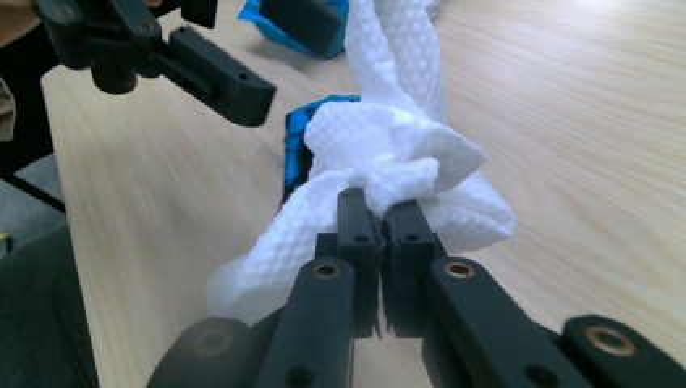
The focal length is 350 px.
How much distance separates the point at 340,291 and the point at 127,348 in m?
0.193

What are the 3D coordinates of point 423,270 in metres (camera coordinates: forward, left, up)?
(0.070, -0.016, -0.015)

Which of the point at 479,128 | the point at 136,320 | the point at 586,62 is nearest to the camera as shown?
the point at 136,320

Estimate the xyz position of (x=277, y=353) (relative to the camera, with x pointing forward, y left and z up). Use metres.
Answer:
(0.046, 0.008, -0.021)

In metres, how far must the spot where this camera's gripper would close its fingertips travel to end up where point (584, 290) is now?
0.124

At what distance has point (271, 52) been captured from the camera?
1.211 ft

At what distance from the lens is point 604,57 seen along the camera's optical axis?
262mm

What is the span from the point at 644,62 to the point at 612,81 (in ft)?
0.105

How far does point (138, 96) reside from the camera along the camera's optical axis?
368mm

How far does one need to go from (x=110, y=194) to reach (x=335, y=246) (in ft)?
0.882

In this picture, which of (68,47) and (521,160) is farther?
(521,160)

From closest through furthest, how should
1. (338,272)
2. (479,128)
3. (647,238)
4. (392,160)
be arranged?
(338,272) < (392,160) < (647,238) < (479,128)

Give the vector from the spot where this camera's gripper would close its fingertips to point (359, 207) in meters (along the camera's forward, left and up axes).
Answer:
(-0.027, 0.005, 0.003)

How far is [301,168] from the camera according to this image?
0.216 m

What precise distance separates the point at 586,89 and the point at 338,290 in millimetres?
270

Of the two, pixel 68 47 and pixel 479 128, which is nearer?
pixel 68 47

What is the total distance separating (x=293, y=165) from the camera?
0.220 m

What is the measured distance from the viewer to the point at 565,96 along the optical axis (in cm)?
24.5

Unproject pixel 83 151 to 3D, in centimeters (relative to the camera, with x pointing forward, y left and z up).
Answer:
(32.4, 24.0, 3.9)

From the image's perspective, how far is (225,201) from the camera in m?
0.247

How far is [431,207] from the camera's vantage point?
0.098 m

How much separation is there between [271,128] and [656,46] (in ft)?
0.973

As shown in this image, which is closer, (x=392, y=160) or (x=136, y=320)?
(x=392, y=160)

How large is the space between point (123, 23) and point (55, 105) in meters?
0.376

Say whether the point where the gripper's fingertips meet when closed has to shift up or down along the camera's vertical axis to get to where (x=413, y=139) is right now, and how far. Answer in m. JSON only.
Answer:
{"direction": "up", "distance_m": 0.021}

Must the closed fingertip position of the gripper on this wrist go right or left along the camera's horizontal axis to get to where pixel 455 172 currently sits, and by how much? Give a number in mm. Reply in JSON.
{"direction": "right", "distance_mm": 23}

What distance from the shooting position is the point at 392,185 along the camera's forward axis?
0.294 feet
